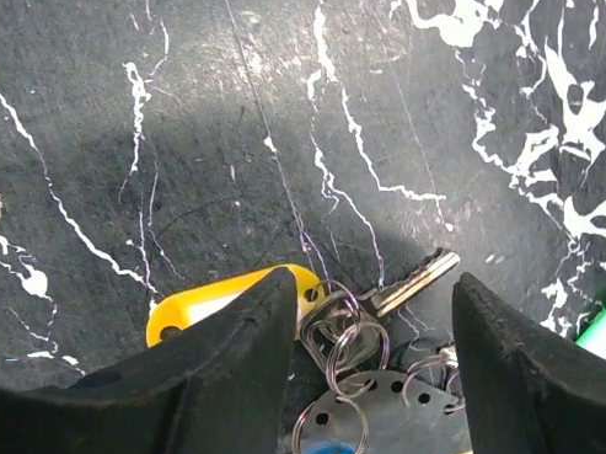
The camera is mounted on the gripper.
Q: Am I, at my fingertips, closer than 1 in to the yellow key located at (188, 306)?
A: no
